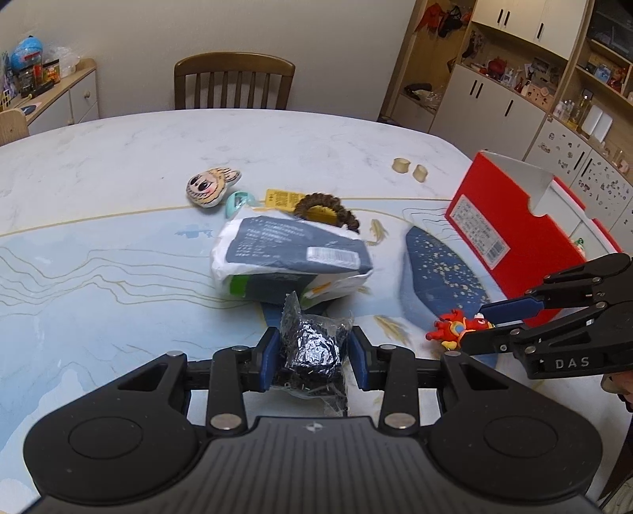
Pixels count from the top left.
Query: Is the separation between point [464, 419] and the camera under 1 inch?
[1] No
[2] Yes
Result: 1
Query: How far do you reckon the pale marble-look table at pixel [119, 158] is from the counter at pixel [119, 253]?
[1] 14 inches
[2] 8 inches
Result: 2
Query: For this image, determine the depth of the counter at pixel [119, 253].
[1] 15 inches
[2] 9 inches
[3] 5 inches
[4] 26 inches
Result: 2
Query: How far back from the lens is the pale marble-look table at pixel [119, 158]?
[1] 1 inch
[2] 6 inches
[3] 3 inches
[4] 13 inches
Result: 4
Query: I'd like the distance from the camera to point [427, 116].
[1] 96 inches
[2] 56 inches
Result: 1
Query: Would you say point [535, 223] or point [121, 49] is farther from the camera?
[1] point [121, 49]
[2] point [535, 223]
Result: 1
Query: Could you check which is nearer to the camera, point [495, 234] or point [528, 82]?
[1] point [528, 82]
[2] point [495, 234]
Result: 2
